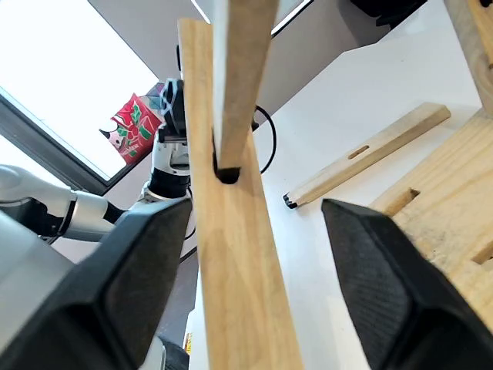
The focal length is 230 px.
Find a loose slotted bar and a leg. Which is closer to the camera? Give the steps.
Loose slotted bar: at (370, 154), depth ≈ 31.8 cm
Leg: at (326, 182), depth ≈ 35.1 cm
Compare the depths: 31.8 < 35.1
Closer to the camera: loose slotted bar
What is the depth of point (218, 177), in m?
0.106
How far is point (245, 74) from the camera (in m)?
0.069
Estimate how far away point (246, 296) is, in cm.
9.1
